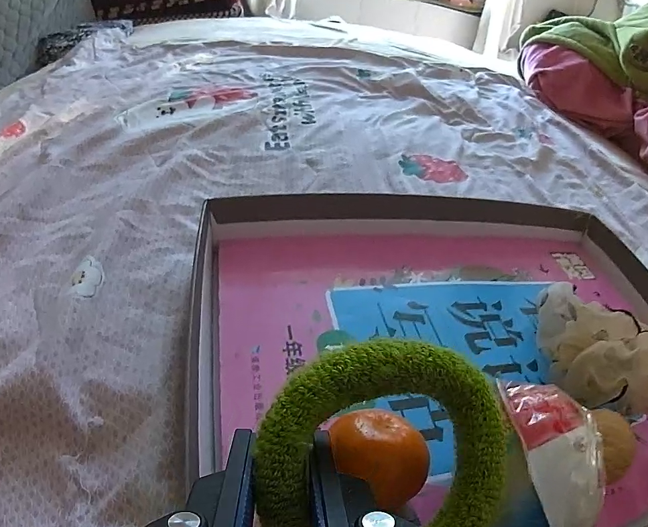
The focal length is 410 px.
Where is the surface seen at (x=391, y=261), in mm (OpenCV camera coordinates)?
(41, -2, 252)

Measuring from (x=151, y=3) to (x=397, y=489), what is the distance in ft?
6.059

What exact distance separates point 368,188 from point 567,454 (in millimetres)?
261

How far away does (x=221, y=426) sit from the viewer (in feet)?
0.498

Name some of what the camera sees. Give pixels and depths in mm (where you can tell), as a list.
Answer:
- orange (383,456): 119 mm
- fuzzy green ring (467,405)
- shallow box (202,291): 182 mm

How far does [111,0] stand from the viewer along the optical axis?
1287 millimetres

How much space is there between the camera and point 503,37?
2350 mm

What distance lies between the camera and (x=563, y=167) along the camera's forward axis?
46.1cm

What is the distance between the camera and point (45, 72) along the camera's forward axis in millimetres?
599

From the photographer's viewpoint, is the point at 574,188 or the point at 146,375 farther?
the point at 574,188

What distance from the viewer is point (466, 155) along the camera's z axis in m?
0.427

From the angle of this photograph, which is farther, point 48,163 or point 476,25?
point 476,25

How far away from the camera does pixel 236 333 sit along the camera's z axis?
0.634ft

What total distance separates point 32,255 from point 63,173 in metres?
0.112

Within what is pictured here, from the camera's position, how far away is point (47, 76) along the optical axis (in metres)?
0.532

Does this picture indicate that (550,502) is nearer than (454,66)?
Yes

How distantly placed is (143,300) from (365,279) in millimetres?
124

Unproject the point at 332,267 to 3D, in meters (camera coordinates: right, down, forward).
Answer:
(0.005, 0.002, 0.240)
